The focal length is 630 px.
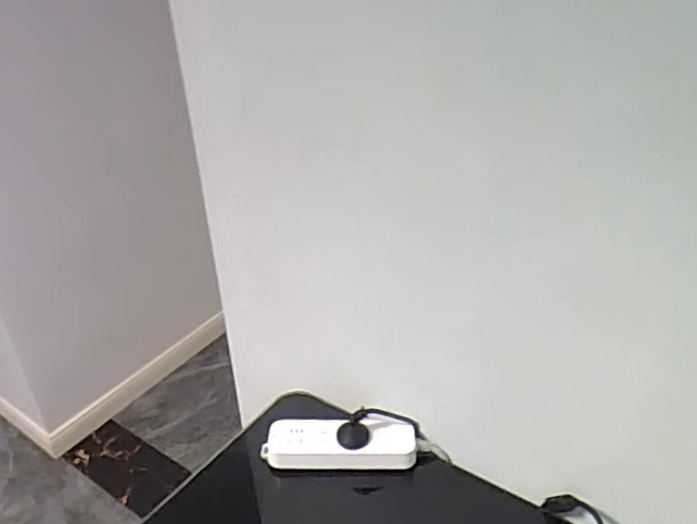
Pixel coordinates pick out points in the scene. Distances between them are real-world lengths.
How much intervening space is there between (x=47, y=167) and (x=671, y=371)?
4.146ft

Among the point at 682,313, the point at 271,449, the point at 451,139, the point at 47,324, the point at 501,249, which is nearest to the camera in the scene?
the point at 451,139

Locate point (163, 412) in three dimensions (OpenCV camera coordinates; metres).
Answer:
(-0.575, 0.467, 1.954)

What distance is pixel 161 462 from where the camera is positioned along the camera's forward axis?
1.887 m

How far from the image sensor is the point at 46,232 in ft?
4.932

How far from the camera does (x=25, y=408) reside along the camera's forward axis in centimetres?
192.1

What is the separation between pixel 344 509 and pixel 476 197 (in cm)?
45.6

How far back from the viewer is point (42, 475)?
1.874 metres

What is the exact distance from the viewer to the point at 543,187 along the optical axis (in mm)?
343

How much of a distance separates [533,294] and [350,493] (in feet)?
1.112

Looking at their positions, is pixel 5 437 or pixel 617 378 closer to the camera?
pixel 617 378

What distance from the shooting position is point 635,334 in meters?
0.511

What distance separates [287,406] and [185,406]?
122.2 centimetres

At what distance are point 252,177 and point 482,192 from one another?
15.83 inches

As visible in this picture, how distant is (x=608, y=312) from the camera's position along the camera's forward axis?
498 millimetres

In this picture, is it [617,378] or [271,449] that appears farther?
[271,449]

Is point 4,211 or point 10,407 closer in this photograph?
point 4,211

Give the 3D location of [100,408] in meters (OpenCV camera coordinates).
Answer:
(-0.782, 0.461, 1.984)

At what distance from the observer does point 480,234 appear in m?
0.413

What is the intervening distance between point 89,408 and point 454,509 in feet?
5.338

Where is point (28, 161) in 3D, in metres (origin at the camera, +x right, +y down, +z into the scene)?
(-0.688, -0.216, 1.354)

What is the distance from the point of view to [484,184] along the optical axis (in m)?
0.333

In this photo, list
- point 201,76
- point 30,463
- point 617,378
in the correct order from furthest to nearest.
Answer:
point 30,463 > point 201,76 > point 617,378
